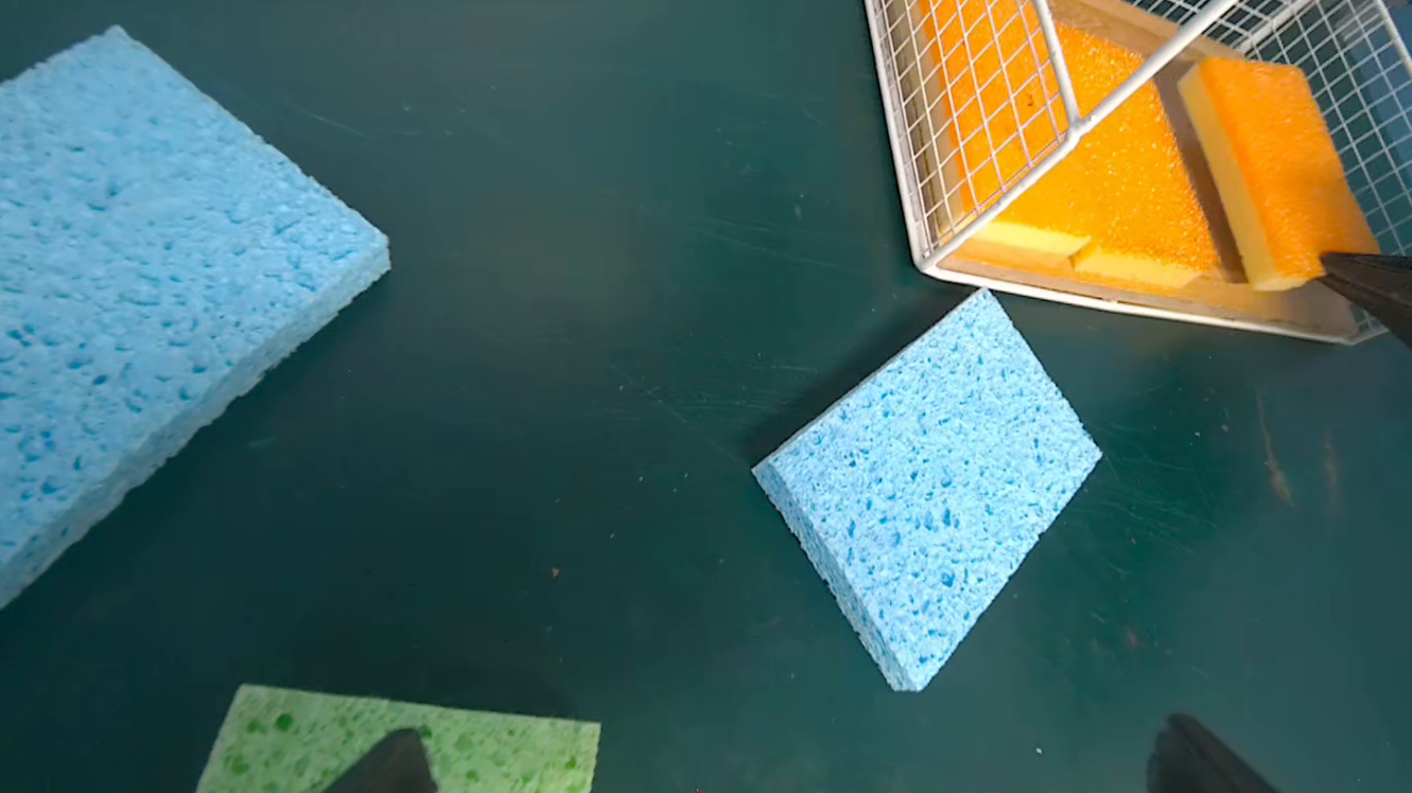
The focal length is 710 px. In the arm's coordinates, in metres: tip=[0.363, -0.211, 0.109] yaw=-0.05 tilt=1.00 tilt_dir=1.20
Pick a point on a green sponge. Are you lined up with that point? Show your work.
Green sponge: pixel (491, 787)
Where the gripper would land, going straight down: (607, 732)
Offset right in the image ≈ -0.027 m
Offset up in the image ≈ -0.008 m
Image right, in the arm's axes = (cos(yaw), sin(yaw)) = (cos(-0.05), sin(-0.05)) = (0.999, -0.050)
Image up, in the arm's axes = (-sin(yaw), cos(yaw)) = (0.050, 0.999)
Move = offset right × image right + offset up × image up = -0.027 × (0.999, -0.050) + (-0.008) × (0.050, 0.999) = (-0.027, -0.007) m
New position = tip + move = (0.363, -0.211) + (-0.027, -0.007) = (0.336, -0.218) m
Length of the move = √((-0.027)² + (-0.007)²) = 0.028 m
Lined up (within 0.02 m)? 0.028 ≥ 0.02, so no
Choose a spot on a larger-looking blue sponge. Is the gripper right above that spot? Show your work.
Larger-looking blue sponge: pixel (5, 357)
Where the gripper would land, going straight down: (607, 732)
Offset right in the image ≈ -0.125 m
Offset up in the image ≈ 0.062 m
Image right, in the arm's axes = (cos(yaw), sin(yaw)) = (cos(-0.05), sin(-0.05)) = (0.999, -0.050)
Image up, in the arm's axes = (-sin(yaw), cos(yaw)) = (0.050, 0.999)
Move = offset right × image right + offset up × image up = -0.125 × (0.999, -0.050) + 0.062 × (0.050, 0.999) = (-0.122, 0.068) m
New position = tip + move = (0.363, -0.211) + (-0.122, 0.068) = (0.241, -0.143) m
Length of the move = √((-0.122)² + 0.068²) = 0.140 m
Lined up (within 0.02 m)? 0.140 ≥ 0.02, so no
